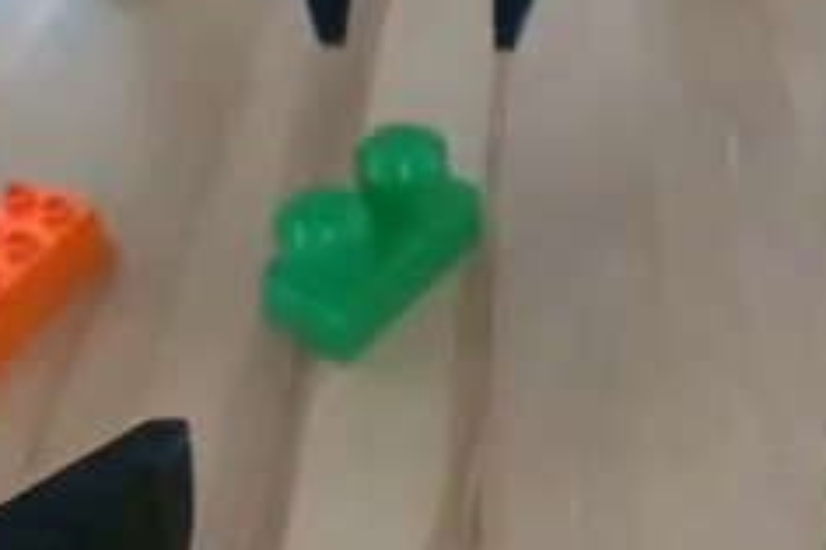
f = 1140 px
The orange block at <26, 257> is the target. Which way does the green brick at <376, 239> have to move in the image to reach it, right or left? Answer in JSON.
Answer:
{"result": "left"}
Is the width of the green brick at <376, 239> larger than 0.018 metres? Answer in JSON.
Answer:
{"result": true}
